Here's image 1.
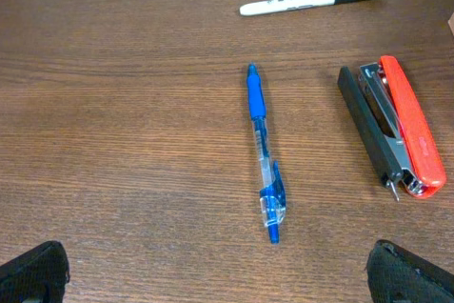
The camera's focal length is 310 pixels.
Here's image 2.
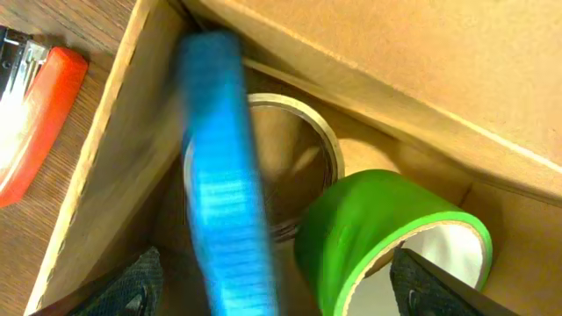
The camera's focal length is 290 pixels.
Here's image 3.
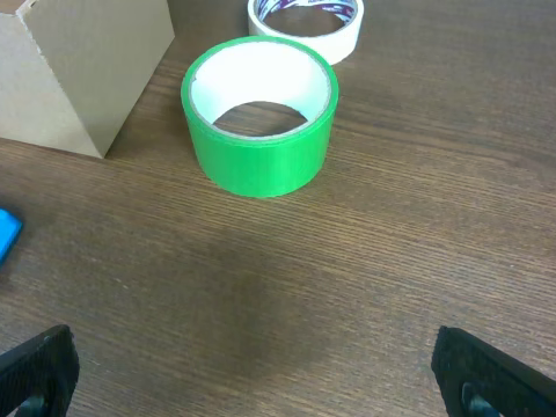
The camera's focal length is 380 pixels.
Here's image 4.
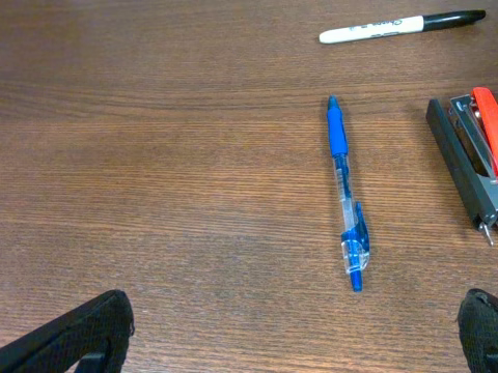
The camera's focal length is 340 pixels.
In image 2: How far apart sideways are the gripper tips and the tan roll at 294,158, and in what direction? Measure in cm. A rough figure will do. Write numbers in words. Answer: right: one centimetre
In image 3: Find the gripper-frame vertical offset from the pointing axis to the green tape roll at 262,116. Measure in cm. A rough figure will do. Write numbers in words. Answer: up: two centimetres
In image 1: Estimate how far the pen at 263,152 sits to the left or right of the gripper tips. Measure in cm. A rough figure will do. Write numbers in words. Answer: right: three centimetres
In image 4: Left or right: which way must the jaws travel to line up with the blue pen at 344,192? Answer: right
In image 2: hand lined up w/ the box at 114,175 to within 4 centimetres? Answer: nope
